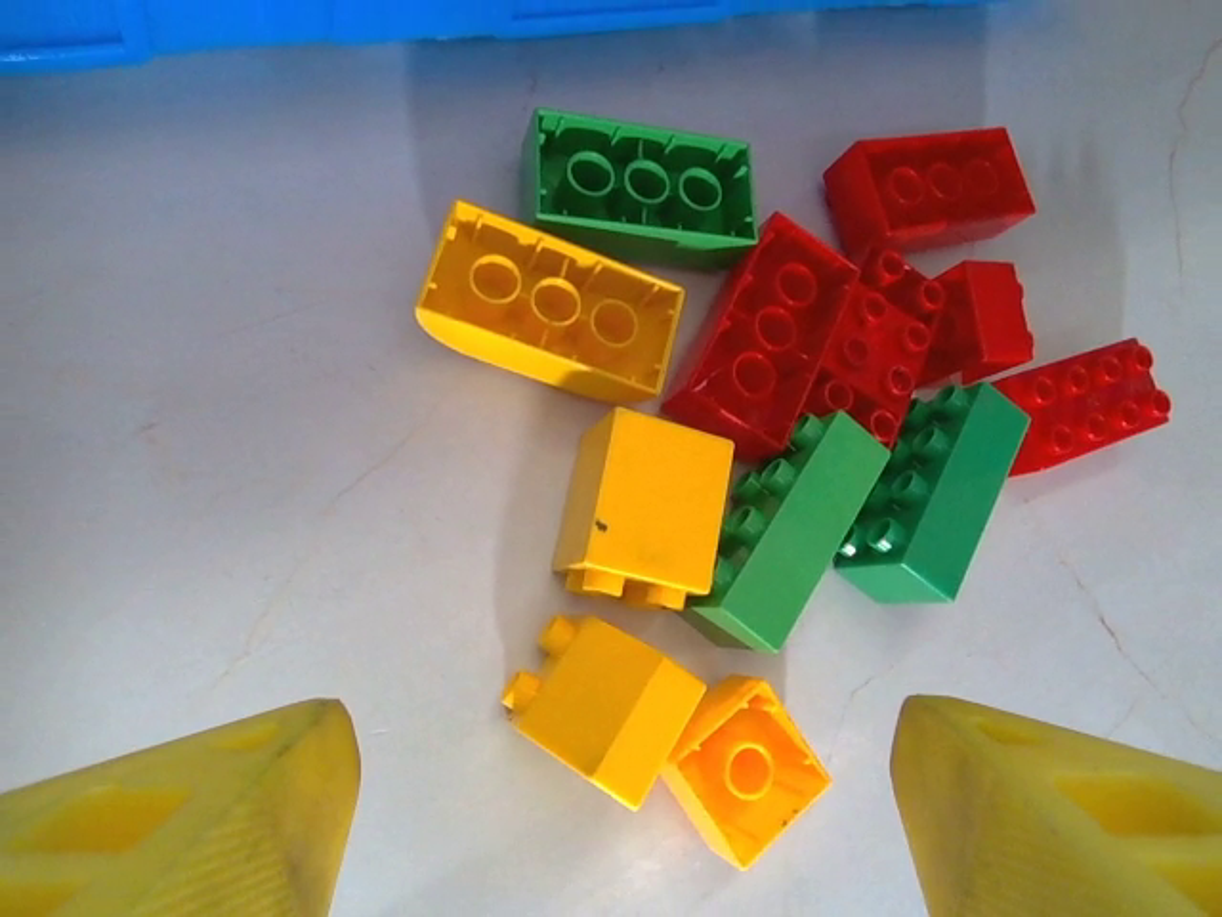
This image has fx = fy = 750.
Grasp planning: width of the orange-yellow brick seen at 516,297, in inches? 1.4 inches
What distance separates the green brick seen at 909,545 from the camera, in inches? 7.7 inches
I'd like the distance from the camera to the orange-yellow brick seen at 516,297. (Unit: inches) 7.4 inches
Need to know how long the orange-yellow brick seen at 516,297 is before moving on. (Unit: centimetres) 6.3 centimetres
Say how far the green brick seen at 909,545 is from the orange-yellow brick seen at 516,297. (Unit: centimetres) 12.0 centimetres
